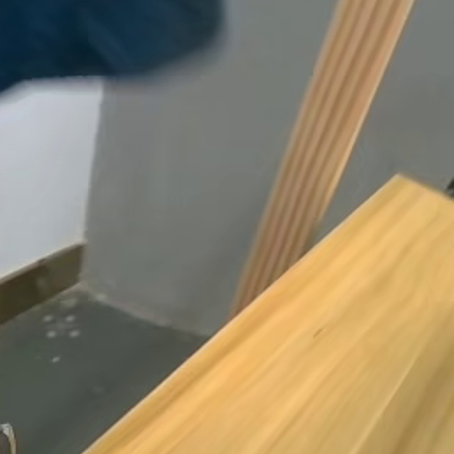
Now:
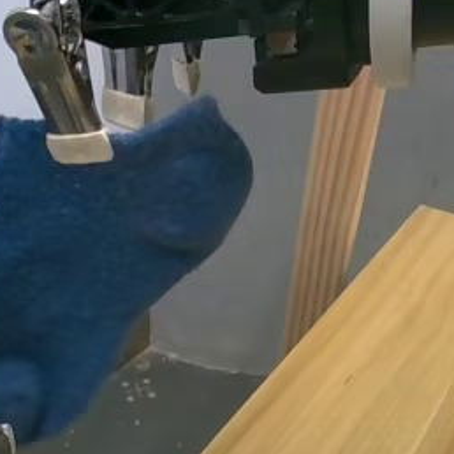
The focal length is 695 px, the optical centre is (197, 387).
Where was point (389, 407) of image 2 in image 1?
[358, 367]
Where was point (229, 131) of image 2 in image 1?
moved
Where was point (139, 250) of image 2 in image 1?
moved
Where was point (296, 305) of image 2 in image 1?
[261, 253]
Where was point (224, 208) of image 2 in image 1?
moved
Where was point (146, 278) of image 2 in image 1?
moved
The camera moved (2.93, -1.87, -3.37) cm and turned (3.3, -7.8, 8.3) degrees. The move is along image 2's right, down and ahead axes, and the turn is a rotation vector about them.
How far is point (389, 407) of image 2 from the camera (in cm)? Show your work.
Match in image 1: (358, 367)
Lens distortion: small
With the camera's turn undone = (358, 367) rotated by (-3.3, 7.8, -8.3) degrees = (459, 376)
Disparity in x = 459 − 389 = 70 px
Pixels from centre = 459 − 197 = 262 px
Depth = (focal length × move right − pixels from centre × move ahead) ÷ disparity = (695 × 2.93 − 262 × (-3.37)) ÷ 70 = (2036.35 − (-882.94)) ÷ 70 = 2919.29 ÷ 70 = 41.7 cm
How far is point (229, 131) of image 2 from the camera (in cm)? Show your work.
Match in image 1: it moved, so can't triangulate
Depth ≈ 23.4 cm
